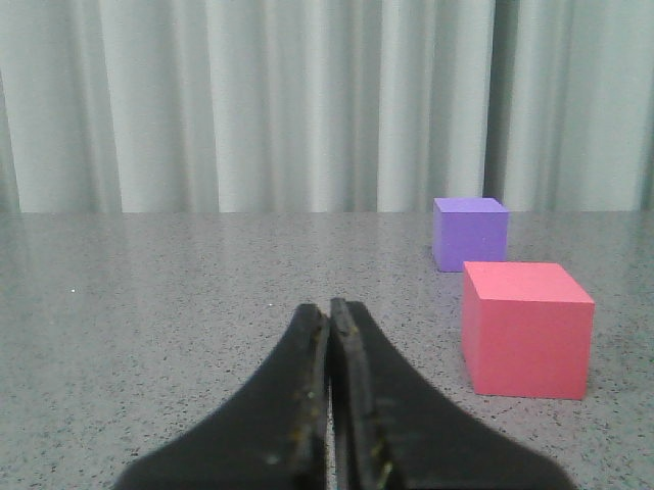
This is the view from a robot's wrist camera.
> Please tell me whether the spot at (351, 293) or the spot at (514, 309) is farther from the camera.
the spot at (351, 293)
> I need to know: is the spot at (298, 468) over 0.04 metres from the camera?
yes
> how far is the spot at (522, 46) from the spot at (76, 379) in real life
0.625 metres
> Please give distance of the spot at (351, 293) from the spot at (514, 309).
0.182 metres
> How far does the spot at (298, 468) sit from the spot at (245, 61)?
0.685 metres
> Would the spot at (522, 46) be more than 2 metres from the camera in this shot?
no
